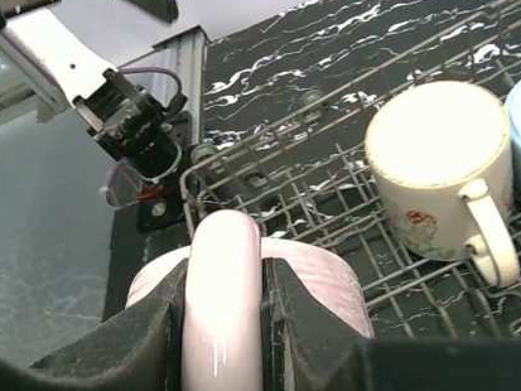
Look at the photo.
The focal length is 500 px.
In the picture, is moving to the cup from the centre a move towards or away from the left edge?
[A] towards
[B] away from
B
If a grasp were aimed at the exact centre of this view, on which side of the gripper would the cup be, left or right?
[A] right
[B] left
A
